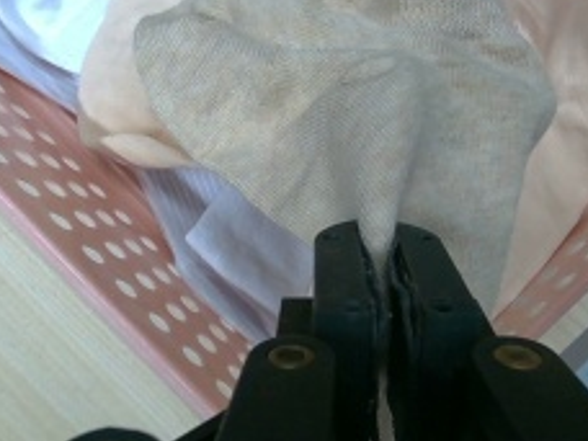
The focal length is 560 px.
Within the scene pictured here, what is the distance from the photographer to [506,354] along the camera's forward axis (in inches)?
2.77

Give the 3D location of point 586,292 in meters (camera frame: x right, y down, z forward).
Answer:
(0.101, 0.025, 0.187)

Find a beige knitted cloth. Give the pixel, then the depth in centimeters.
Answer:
(346, 91), 12.2 centimeters

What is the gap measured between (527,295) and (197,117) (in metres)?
0.147

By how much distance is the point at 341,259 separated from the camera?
0.095m

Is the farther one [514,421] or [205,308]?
[205,308]

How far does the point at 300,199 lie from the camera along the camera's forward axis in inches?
5.20

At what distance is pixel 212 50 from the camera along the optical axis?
141 millimetres

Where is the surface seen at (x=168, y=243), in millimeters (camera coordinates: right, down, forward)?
(-52, 10, 236)

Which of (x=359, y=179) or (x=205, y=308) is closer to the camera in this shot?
(x=359, y=179)

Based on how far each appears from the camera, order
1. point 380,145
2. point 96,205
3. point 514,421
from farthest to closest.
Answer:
point 96,205, point 380,145, point 514,421

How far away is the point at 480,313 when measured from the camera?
76mm

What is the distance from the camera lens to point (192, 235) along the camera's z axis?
20.6 cm

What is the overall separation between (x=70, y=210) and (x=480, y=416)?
16.4 centimetres

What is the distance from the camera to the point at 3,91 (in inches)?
9.32

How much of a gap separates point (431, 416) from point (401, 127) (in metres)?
0.058

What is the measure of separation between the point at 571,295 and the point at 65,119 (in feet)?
0.710

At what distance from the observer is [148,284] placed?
0.198 meters
